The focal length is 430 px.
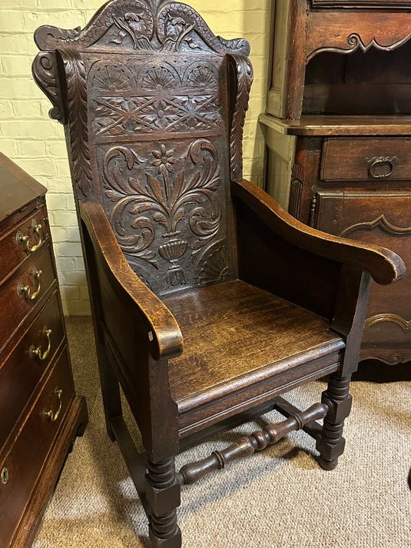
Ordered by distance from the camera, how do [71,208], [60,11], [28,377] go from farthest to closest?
[71,208] → [60,11] → [28,377]

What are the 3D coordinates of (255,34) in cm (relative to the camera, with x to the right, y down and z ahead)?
(21, -98, 177)

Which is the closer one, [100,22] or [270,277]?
[100,22]

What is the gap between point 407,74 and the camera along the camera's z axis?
5.90 feet

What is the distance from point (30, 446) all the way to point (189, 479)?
0.42 metres

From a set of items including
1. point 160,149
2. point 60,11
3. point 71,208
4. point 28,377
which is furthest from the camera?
point 71,208

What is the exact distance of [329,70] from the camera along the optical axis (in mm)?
1771

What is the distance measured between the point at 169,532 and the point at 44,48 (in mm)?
1269

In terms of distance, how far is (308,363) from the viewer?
44.2 inches

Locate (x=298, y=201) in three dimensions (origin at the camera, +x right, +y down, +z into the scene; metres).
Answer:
(0.31, -0.24, 1.44)

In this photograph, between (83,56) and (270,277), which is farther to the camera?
(270,277)

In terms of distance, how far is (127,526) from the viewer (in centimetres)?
119

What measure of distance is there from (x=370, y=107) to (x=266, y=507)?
1583 millimetres

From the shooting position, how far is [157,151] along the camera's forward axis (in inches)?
51.4

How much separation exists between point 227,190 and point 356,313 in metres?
0.59

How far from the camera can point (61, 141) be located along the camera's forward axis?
6.21 feet

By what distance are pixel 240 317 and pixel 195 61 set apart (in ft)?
2.56

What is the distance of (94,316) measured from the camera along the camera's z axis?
1.33m

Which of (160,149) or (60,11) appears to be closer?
(160,149)

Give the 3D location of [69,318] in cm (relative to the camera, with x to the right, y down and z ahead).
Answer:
(-71, 23, 225)

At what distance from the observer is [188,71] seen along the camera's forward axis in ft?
4.26

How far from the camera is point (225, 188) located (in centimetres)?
143

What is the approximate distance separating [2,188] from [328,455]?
122 centimetres
